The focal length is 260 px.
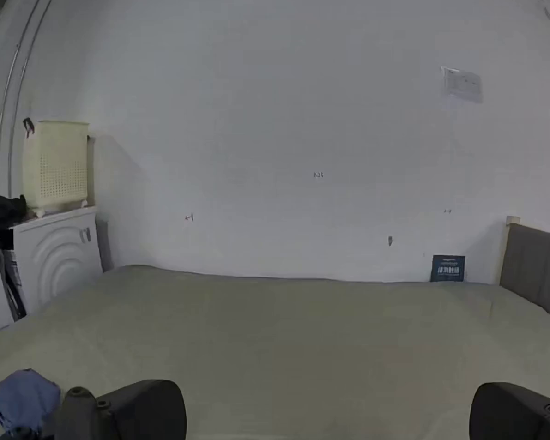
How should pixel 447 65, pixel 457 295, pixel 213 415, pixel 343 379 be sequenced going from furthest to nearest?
pixel 447 65 → pixel 457 295 → pixel 343 379 → pixel 213 415

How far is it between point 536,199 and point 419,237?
73.3cm

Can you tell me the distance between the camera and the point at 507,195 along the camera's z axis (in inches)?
36.76

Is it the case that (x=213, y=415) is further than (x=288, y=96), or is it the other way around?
(x=288, y=96)

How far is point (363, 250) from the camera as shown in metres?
1.13

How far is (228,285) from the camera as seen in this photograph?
108.7cm

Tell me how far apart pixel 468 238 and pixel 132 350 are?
55.11 inches

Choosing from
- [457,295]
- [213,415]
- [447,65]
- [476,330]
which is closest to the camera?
[213,415]

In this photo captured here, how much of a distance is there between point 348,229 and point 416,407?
844 millimetres

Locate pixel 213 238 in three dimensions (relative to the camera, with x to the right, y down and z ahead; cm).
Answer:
(-30.8, 8.3, 128.8)

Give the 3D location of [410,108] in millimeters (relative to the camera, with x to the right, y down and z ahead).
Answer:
(581, -527, 1019)

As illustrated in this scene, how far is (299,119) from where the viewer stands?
3.736 ft

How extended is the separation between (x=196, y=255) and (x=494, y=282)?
5.046 feet

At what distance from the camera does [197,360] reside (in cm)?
57.0

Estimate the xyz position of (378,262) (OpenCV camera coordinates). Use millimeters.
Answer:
(470, 192, 1121)

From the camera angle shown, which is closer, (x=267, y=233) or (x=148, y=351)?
(x=148, y=351)

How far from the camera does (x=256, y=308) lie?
0.86m

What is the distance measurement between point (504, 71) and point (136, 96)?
6.491ft

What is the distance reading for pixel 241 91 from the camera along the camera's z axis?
1.18 meters

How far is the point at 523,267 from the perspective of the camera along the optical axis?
72.1cm

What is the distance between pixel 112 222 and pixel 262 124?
3.447 ft

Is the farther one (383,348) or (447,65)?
(447,65)

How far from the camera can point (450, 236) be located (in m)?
1.03
